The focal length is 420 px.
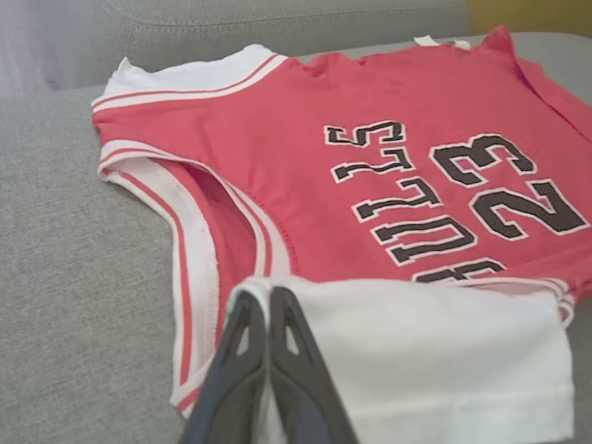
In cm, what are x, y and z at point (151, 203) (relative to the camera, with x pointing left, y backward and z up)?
(7.9, -22.6, 1.0)

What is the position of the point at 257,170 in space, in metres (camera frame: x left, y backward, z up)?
(0.023, -0.253, 0.030)

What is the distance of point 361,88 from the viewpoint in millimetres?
346

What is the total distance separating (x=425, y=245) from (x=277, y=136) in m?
0.12

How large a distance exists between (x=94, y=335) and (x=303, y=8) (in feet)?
1.54

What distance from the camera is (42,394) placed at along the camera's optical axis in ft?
0.51

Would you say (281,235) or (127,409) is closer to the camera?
(127,409)

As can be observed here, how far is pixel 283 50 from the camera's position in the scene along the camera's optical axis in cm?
51.9

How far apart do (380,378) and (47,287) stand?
6.16 inches

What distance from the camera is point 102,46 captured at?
1.525 feet

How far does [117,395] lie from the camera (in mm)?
162

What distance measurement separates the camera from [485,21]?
712mm

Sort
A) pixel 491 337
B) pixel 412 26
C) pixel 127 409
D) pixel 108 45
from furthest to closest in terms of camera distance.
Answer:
pixel 412 26
pixel 108 45
pixel 127 409
pixel 491 337

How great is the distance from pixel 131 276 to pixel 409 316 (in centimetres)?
13.6

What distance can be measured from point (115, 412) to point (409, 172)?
21.9 cm

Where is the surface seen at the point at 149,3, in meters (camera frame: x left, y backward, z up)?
(0.156, -0.457, 0.232)

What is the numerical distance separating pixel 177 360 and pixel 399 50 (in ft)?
1.23

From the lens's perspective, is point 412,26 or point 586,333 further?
point 412,26

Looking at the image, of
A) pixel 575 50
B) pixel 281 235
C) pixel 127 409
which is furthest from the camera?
pixel 575 50

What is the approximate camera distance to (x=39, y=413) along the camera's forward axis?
151mm

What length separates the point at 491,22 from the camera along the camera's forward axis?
0.71 metres

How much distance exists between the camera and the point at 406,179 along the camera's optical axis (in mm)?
276

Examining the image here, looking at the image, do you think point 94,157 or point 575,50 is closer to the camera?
point 94,157
